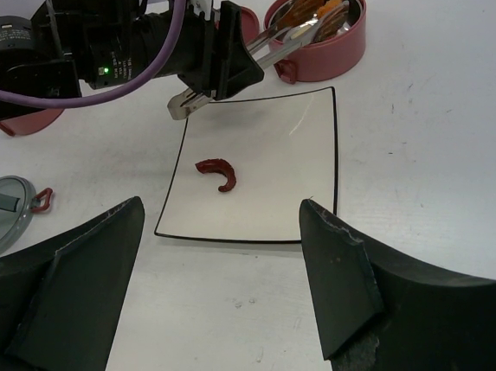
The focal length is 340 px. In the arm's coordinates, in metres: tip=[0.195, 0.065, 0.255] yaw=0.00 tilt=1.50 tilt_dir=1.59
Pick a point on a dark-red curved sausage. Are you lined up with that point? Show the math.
Dark-red curved sausage: pixel (222, 167)
Spot straight below the gripper: (300, 316)
Gap right in the picture ≈ -0.078 m
Gap up in the picture ≈ 0.181 m
Picture right, in the arm's axes = (cos(yaw), sin(yaw)) = (cos(0.00), sin(0.00)) = (1.000, 0.000)
Picture up, in the arm's axes = (-sin(yaw), cos(yaw)) = (0.000, 1.000)
Move = gap right × picture right + gap up × picture up = -0.078 × (1.000, 0.000) + 0.181 × (0.000, 1.000) = (-0.078, 0.181) m
New position = tip + move = (0.195, 0.065) + (-0.078, 0.181) = (0.117, 0.246) m
Distance to move = √((-0.078)² + 0.181²) = 0.197 m
Lined up (within 0.02 m)? 0.197 ≥ 0.02, so no
